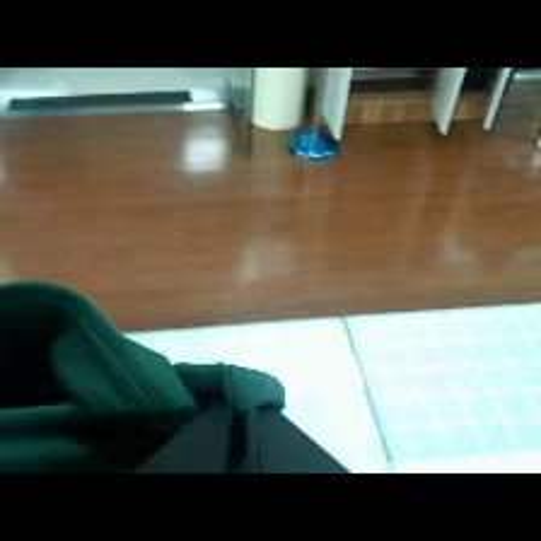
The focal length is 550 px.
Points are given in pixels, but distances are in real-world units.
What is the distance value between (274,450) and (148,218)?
0.926 meters

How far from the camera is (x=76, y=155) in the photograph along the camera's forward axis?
1.172 meters

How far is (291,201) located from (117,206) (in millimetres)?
336

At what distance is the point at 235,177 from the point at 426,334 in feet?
1.700

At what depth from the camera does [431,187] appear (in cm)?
114.2

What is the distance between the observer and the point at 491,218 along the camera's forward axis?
1.074 m

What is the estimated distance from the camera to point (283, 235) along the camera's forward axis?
39.87 inches

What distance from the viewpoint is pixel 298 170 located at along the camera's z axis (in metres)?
1.164

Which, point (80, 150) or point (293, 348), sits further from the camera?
point (80, 150)

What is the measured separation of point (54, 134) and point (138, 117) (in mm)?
197

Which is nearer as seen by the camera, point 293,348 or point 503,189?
point 293,348

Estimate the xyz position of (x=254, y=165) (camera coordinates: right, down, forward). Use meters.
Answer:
(0.042, -0.288, 1.172)

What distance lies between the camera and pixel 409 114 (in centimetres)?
133.3

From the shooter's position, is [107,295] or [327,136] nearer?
[107,295]

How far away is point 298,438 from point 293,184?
102.0 centimetres

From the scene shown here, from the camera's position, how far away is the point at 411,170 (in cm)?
118.2

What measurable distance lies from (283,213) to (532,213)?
19.28 inches

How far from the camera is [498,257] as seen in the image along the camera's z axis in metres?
0.994

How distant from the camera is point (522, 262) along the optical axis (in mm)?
988

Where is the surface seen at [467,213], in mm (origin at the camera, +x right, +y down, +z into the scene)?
(453, -171, 1081)

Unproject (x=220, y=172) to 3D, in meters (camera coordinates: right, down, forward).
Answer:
(-0.029, -0.267, 1.147)
